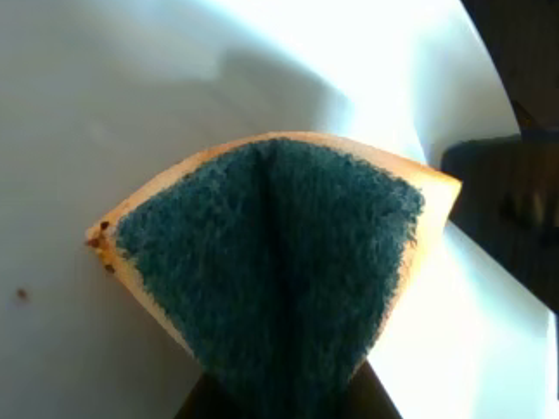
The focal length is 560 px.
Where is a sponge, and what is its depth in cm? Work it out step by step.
Pixel: (260, 246)
Opposite edges: (132, 197), (379, 329)
Size in pixels = √((379 - 132)² + (329 - 197)²) = 280 px
True size ≈ 3.8 cm
Depth = focal length × true size / size in pixels = 560 × 3.8 / 280 = 7.6 cm
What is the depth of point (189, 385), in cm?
9.7
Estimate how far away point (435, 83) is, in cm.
11.9
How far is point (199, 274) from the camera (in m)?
0.074
